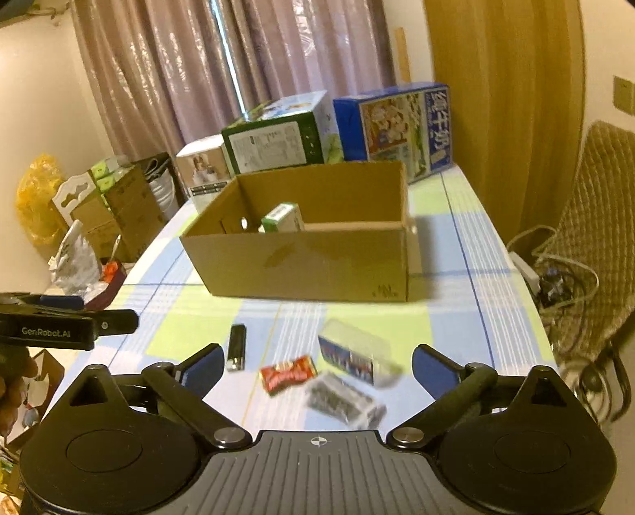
Give the pixel coordinates of a glossy red wrapper.
(288,373)
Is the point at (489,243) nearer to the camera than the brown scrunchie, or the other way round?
The camera can't see the brown scrunchie from here.
